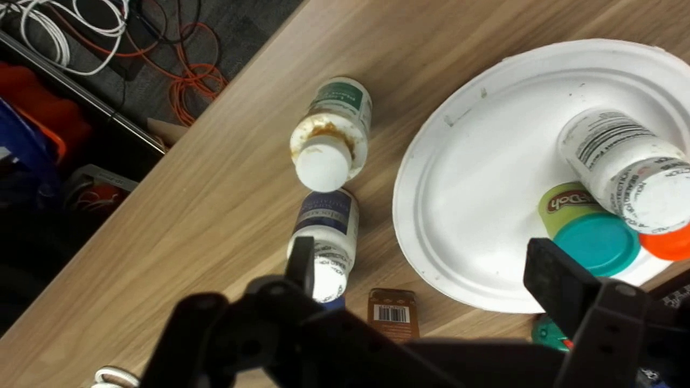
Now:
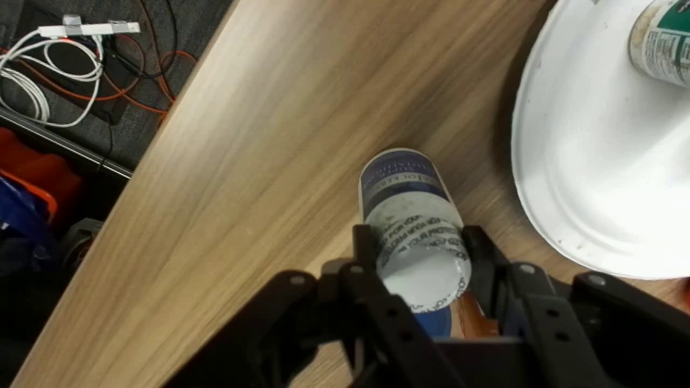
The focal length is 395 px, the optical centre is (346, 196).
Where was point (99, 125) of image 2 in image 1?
[114, 79]
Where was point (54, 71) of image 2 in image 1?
[80, 21]
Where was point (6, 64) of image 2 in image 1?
[35, 7]
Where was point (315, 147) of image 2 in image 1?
[275, 184]
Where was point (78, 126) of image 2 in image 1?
[95, 76]
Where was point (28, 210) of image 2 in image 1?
[39, 150]
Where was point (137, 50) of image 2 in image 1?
[161, 15]
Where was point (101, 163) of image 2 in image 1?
[112, 115]
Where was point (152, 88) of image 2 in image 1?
[170, 53]
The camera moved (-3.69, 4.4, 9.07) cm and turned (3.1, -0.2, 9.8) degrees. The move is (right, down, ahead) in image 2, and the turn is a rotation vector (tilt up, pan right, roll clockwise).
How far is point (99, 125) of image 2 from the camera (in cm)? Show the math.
Match in image 1: (114, 79)
Lens distortion: small
With the camera's turn undone = (114, 79) rotated by (-3.1, 0.2, -9.8) degrees = (104, 142)
Parallax in y = 142 - 125 = 17 px
Pixels from centre = 142 - 196 = -54 px
Depth = (focal length * move down - pixels from centre * move ahead) / parallax = (395 * 4.4 - (-54) * 9.07) / 17 = (1738 - (-489.78)) / 17 = 2227.78 / 17 = 131.0 cm
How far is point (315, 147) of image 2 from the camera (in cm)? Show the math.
Match in image 1: (275, 184)
Lens distortion: small
With the camera's turn undone = (275, 184) rotated by (-3.1, 0.2, -9.8) degrees = (277, 217)
Parallax in y = 217 - 147 = 70 px
Pixels from centre = 217 - 196 = 21 px
Depth = (focal length * move down - pixels from centre * move ahead) / parallax = (395 * 4.4 - 21 * 9.07) / 70 = (1738 - 190.47) / 70 = 1547.53 / 70 = 22.1 cm
